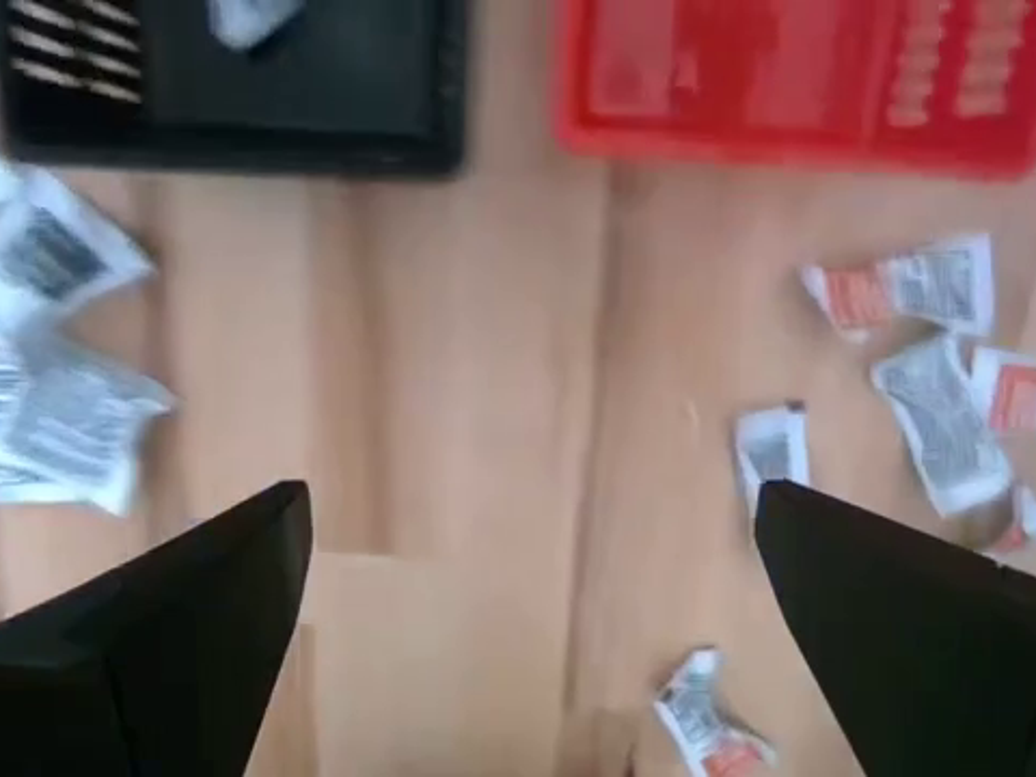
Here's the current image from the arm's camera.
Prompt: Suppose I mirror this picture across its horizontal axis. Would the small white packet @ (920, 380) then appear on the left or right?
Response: Right

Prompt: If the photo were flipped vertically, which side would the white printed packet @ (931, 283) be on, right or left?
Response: Right

